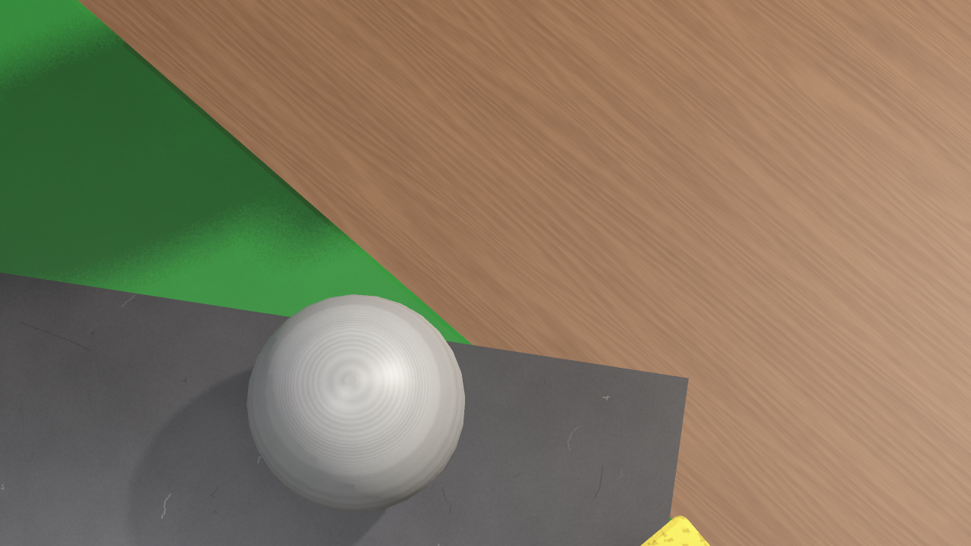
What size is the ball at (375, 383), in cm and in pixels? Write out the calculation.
Real size ≈ 6.5 cm
Opposite edges: (279, 480), (433, 326)
Apparent size = √((433 - 279)² + (480 - 326)²) = 218 px
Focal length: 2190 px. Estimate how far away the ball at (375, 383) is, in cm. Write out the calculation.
Depth = focal length × real size / apparent size = 2190 × 6.5 / 218 = 65.3 cm
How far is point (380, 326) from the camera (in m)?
0.649
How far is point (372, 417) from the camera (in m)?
0.638
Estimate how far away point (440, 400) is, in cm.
65.0
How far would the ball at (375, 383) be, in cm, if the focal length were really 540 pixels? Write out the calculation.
Depth = focal length × real size / apparent size = 540 × 6.5 / 218 = 16.1 cm
